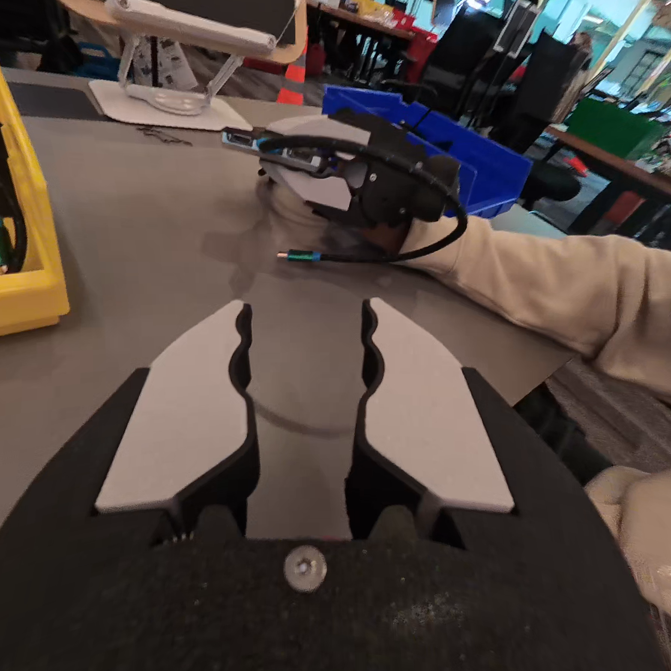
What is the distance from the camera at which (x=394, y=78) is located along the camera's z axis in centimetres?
320.2

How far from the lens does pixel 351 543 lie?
0.053 metres

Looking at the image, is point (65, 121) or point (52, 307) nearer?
point (52, 307)

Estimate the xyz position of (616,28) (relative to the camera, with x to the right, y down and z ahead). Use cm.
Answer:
(400.7, -443.7, 520.9)

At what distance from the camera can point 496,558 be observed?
5.6 cm

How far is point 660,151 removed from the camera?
2009 millimetres

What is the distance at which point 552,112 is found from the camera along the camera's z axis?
6.570ft

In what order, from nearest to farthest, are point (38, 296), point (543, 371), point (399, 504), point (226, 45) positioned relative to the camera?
point (399, 504) → point (38, 296) → point (543, 371) → point (226, 45)

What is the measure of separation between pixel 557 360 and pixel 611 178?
1593 mm

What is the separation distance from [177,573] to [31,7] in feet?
6.526

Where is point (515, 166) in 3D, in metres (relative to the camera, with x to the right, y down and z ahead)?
(0.286, -0.274, 0.576)

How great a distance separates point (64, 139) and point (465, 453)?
1.746 ft

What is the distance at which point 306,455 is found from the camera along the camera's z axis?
0.219m

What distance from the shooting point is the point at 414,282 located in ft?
1.324

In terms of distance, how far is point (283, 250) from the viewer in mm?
365

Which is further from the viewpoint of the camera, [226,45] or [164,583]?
[226,45]

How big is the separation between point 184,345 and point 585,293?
43.0cm
